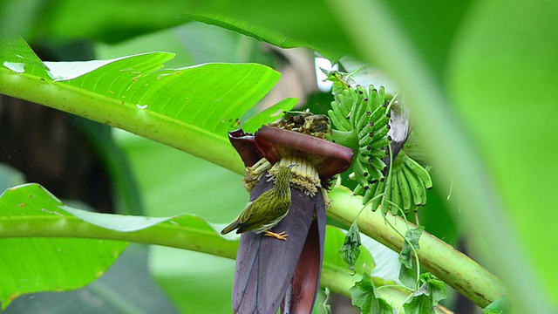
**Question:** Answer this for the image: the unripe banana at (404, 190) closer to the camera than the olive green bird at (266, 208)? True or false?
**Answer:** False

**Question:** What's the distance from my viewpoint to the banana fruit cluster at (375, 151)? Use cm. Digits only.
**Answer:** 164.6

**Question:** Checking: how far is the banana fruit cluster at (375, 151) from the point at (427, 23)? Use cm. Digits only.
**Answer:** 79.0

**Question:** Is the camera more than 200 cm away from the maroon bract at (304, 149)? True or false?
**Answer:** False

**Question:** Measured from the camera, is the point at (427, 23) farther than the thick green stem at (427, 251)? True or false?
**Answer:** False

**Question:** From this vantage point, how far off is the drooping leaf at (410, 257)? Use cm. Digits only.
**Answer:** 163.1

